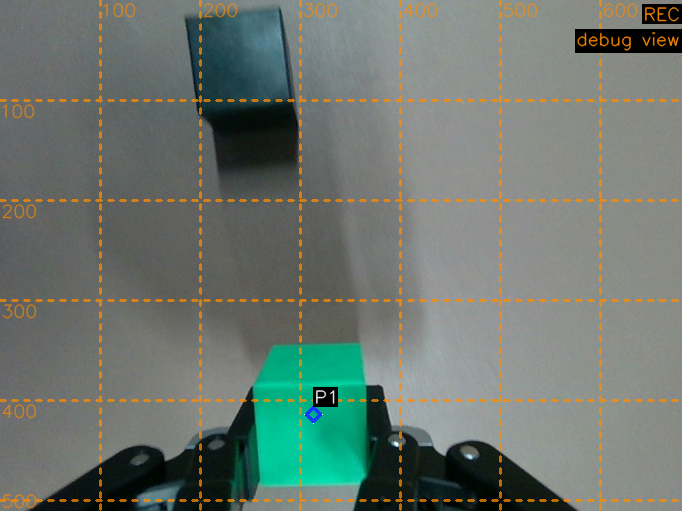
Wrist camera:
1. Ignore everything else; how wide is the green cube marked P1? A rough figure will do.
Approximately 3 centimeters.
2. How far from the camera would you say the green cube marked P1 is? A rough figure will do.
Approximately 12 centimeters.
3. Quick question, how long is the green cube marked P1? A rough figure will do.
Approximately 5 centimeters.
